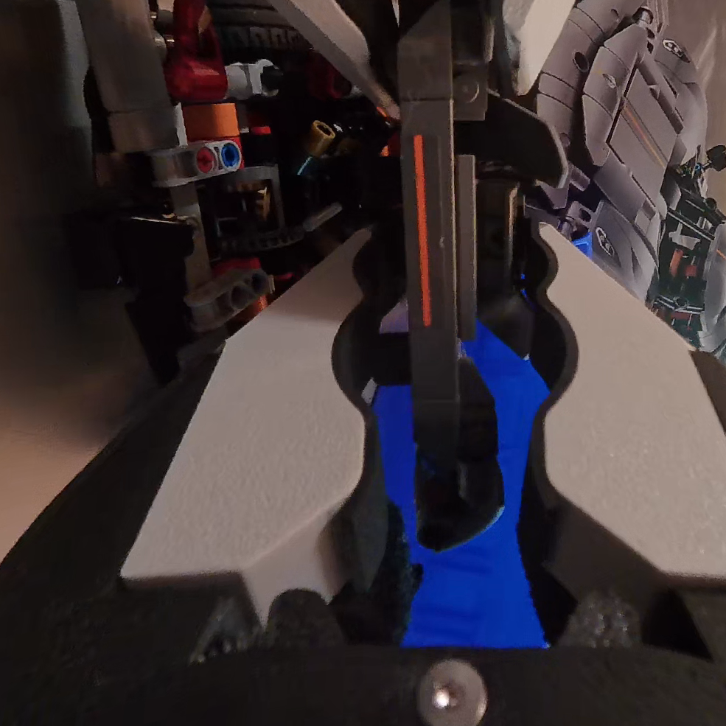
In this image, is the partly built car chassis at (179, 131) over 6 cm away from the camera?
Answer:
yep
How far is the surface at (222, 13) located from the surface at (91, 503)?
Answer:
11.2 cm
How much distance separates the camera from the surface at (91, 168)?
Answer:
15.5 cm
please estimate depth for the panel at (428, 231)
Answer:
9.1 cm
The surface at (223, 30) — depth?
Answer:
13.6 cm
